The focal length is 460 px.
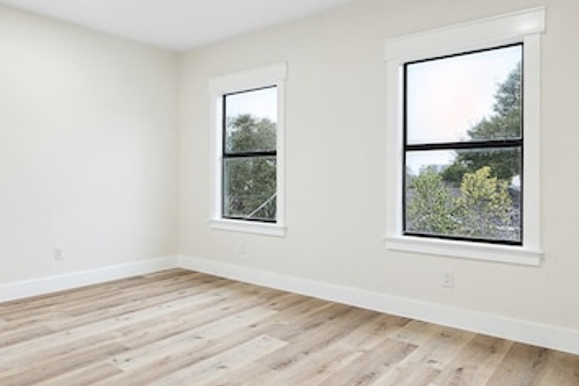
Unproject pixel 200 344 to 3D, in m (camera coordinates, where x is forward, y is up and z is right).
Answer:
(3.10, -1.04, -0.62)

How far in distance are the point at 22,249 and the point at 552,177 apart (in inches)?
169

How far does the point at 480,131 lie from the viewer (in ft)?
12.2

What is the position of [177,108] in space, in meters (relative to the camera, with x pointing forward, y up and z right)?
(5.59, 1.04, -1.41)

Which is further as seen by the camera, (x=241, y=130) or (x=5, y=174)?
(x=241, y=130)

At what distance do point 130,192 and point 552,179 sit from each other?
390 cm

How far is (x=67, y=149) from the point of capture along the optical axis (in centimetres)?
437

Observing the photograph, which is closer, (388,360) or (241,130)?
(388,360)

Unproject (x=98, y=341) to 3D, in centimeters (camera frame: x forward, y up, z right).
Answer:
(304, -103, -133)

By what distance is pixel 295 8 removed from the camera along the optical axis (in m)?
4.26

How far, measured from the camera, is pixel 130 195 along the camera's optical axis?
5.01m

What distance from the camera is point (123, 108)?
16.1 feet

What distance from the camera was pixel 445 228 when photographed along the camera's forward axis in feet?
12.7

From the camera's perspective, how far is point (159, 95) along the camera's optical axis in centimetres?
534

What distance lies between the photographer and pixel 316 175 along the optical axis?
4442 millimetres

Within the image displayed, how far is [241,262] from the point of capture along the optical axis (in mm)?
5038

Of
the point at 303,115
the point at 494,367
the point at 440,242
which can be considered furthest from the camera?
the point at 303,115

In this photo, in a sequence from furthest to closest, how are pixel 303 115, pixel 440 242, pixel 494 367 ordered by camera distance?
pixel 303 115 > pixel 440 242 > pixel 494 367

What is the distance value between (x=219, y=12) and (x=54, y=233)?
2.65 m

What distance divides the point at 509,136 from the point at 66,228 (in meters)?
3.95

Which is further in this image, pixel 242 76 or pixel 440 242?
pixel 242 76

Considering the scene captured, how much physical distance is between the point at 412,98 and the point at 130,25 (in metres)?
2.80

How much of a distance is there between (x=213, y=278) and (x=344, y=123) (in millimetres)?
2216
